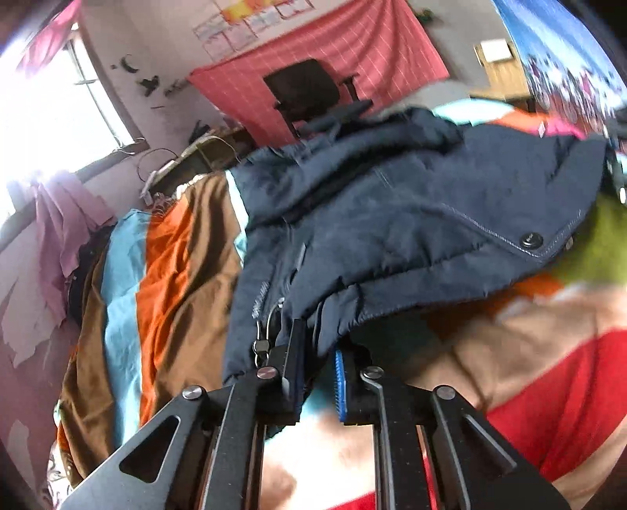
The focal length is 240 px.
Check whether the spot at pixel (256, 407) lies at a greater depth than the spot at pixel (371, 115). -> No.
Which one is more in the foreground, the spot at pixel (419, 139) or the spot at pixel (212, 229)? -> The spot at pixel (419, 139).
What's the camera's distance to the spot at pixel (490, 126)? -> Roughly 28.0 centimeters.
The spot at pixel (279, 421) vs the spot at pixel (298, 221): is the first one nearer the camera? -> Yes.
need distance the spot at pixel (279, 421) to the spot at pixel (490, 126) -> Roughly 47.7 centimeters.
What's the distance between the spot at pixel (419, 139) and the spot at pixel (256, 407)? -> Roughly 40.7 centimeters.
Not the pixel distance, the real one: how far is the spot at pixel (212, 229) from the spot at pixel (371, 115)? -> Roughly 173.7 centimeters.
